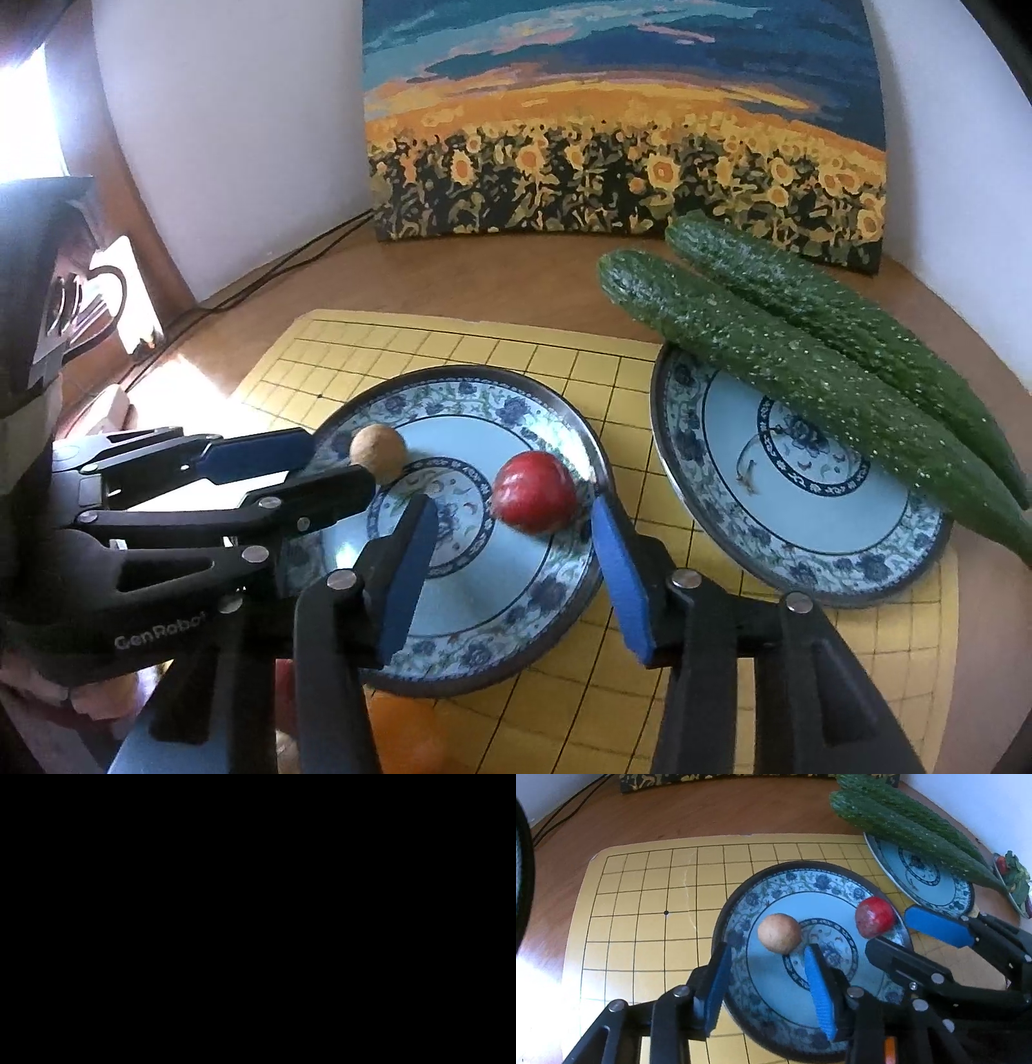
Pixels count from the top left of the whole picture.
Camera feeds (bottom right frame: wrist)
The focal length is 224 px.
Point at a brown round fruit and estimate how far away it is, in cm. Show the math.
Location: (779, 932)
Edge pixels: (764, 918), (795, 948)
Span in pixels = sqrt((795 - 764)^2 + (948 - 918)^2) = 43 px
True span ≈ 2.6 cm
Depth = focal length * true span / span in pixels = 224 * 2.6 / 43 = 13.5 cm
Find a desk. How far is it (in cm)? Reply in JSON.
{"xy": [739, 814], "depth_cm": 23.7}
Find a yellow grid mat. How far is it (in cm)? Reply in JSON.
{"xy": [629, 919], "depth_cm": 14.7}
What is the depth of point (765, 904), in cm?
16.3
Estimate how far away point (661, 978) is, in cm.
12.7
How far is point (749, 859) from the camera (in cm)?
19.4
